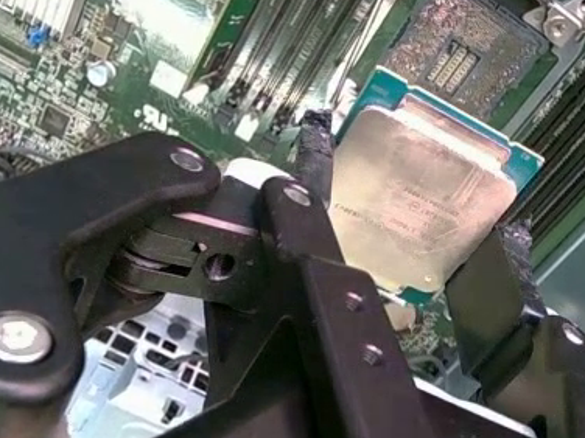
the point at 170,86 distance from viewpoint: 268 millimeters.
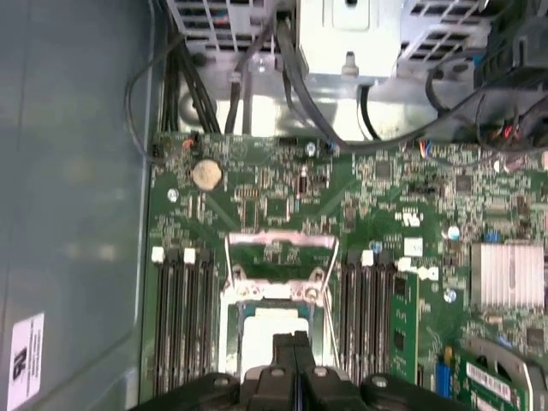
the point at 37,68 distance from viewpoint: 118 millimeters.
